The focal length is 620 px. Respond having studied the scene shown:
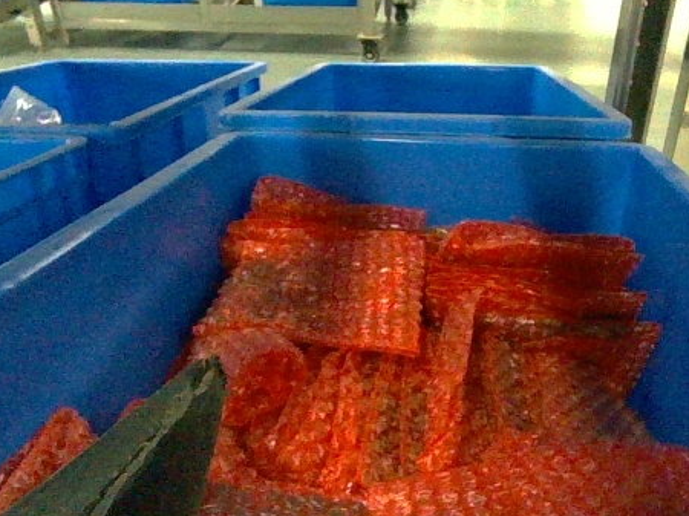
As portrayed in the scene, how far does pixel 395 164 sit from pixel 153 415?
1.419ft

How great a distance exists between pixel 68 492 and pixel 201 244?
36.9cm

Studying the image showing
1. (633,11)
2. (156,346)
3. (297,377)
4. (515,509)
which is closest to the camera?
(515,509)

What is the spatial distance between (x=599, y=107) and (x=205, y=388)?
1.824 feet

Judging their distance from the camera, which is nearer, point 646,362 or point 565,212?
point 646,362

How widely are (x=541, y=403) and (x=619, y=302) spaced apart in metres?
0.106

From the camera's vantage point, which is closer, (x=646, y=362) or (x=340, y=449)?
(x=340, y=449)

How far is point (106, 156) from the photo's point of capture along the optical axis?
53.8 cm

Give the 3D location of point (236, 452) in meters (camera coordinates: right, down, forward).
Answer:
(-0.046, 0.085, 0.277)

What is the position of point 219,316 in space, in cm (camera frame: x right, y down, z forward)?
(-7.6, 3.6, 39.3)

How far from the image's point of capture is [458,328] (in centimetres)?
35.1

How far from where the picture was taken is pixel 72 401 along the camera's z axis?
30.1cm

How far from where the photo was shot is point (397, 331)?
35.6cm

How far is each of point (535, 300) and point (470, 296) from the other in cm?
4.8

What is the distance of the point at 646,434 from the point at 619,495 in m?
0.122

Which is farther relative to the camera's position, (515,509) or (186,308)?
(186,308)

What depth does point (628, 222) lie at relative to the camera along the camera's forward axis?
457mm

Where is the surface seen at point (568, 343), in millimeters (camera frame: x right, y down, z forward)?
(143, 55, 380)

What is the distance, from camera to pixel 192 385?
0.302 feet

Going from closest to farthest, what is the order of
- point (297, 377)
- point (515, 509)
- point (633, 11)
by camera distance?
point (515, 509), point (297, 377), point (633, 11)

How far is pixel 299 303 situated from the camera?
0.390 meters

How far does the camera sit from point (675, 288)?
35.3cm

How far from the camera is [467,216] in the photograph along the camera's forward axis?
50.9 centimetres
